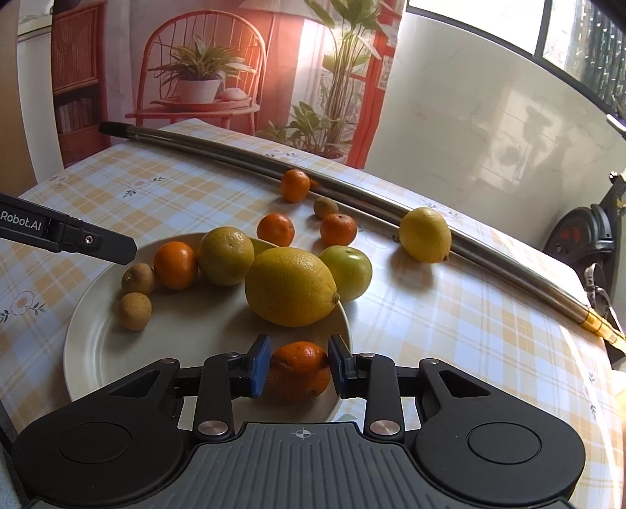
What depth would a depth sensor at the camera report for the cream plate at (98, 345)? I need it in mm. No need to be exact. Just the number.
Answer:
169
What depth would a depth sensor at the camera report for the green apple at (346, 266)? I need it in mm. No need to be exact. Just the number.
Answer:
226
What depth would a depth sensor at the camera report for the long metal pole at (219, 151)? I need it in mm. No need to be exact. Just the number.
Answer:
401
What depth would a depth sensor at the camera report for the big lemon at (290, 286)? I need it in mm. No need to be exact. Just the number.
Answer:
186
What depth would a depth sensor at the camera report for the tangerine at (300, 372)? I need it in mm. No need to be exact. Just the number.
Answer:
121
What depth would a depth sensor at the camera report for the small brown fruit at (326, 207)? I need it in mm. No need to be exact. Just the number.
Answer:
325
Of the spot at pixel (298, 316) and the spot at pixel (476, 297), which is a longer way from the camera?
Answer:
spot at pixel (476, 297)
